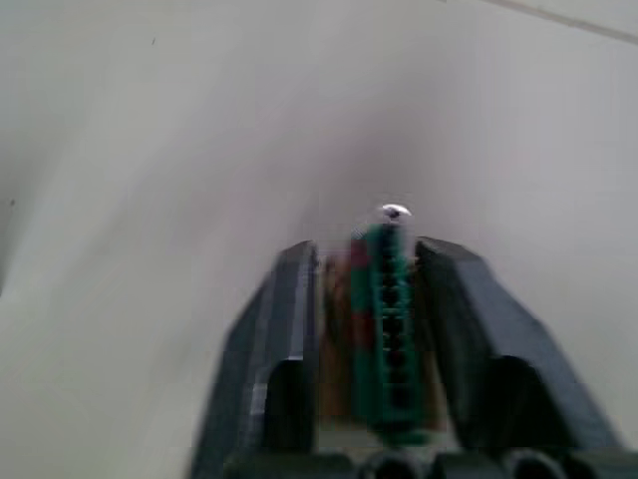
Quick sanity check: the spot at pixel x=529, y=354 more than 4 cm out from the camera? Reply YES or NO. YES
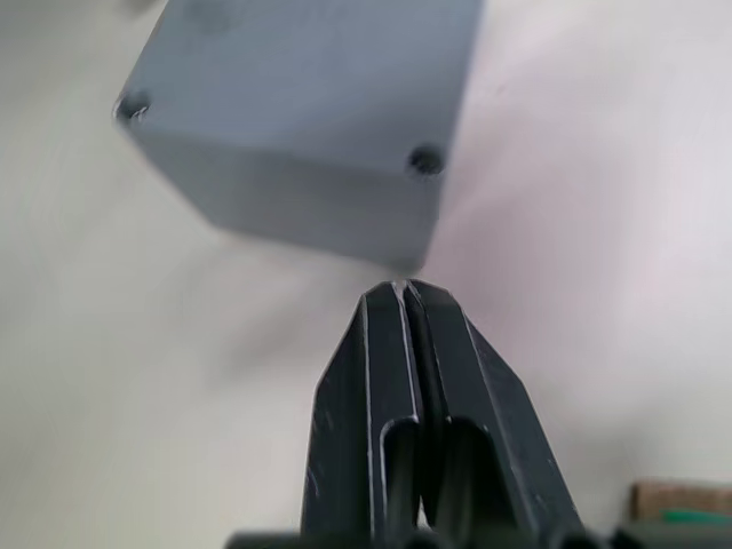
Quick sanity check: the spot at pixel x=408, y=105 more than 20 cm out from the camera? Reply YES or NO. NO
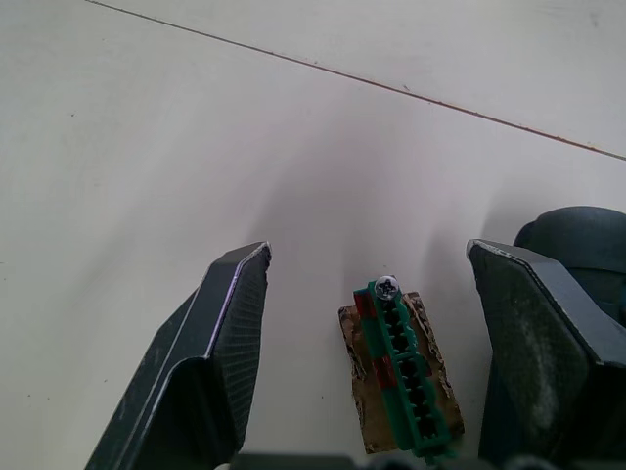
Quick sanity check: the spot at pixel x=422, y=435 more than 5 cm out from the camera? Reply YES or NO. YES
